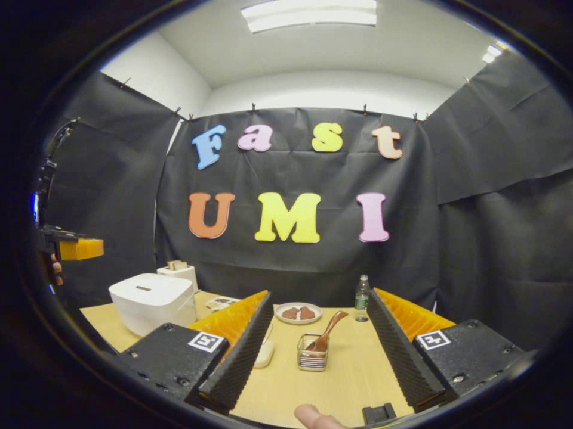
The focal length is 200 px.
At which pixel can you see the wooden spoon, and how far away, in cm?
(329, 331), 40.3 cm

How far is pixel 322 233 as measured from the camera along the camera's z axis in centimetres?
97.5

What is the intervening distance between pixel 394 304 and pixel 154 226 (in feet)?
4.30

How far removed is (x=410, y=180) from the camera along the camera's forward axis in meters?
0.92

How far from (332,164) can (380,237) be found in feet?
1.74

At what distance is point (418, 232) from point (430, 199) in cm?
23.3

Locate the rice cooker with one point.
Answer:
(151, 301)

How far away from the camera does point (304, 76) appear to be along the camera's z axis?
4.925 ft

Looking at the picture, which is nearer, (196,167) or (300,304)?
(300,304)

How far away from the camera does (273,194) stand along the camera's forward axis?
1.05m

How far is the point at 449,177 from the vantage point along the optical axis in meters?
0.75

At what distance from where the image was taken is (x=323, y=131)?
1058mm

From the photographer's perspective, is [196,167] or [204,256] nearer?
[204,256]

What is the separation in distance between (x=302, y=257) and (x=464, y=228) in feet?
2.87

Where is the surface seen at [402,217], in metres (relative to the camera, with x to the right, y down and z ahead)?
(0.633, 0.018, 0.911)

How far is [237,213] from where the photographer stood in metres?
1.05

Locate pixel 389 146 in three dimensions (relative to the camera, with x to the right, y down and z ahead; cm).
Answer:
(60.8, -48.3, 97.2)

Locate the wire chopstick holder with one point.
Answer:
(312, 359)

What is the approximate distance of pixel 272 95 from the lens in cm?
151.0

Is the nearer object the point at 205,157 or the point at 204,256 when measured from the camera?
the point at 204,256
